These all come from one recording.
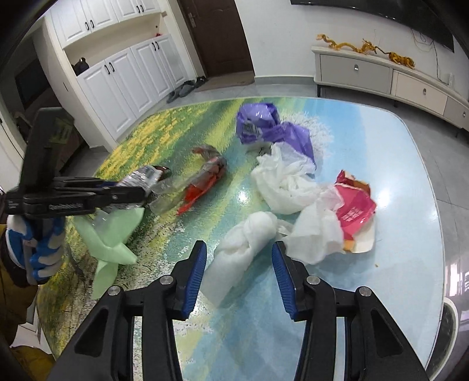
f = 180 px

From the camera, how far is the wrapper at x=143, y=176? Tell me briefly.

19.1 cm, roughly.

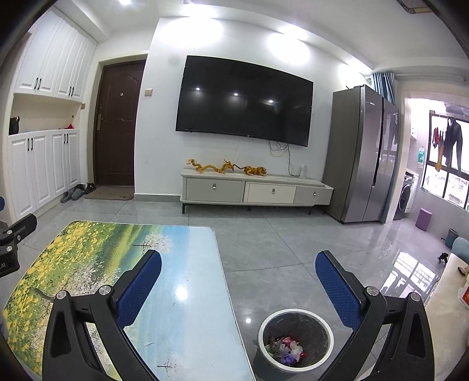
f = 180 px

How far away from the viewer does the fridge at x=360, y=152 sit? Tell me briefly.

Roughly 165.0 cm.

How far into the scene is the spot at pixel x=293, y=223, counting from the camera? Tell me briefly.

The camera is 186.7 cm from the spot at pixel x=293, y=223.

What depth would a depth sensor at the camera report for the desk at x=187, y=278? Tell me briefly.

Looks like 37.5 cm.

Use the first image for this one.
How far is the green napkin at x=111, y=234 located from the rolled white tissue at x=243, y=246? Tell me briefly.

I get 12.5 cm.

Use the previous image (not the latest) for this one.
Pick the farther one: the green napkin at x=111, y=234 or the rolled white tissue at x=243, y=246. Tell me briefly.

The green napkin, I'd say.

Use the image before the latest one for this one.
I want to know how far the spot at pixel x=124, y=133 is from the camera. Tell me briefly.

Roughly 153.1 cm.

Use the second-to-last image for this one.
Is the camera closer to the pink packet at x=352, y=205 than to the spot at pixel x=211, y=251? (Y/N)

Y

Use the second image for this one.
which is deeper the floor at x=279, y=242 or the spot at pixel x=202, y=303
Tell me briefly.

My answer is the floor at x=279, y=242.

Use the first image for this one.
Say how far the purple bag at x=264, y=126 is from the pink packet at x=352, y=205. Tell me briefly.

I get 10.6 cm.

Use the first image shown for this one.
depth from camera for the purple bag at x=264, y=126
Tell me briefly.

Somewhere near 16.1 cm.

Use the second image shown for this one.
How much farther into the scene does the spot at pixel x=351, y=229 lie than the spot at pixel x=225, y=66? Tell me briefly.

That's about 27.6 cm.

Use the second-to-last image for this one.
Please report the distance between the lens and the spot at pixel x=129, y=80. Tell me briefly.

Estimated at 135.3 cm.

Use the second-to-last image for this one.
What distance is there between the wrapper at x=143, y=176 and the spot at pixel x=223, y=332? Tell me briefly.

They're about 18.0 cm apart.

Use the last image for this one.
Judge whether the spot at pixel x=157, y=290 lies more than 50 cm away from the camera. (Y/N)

N

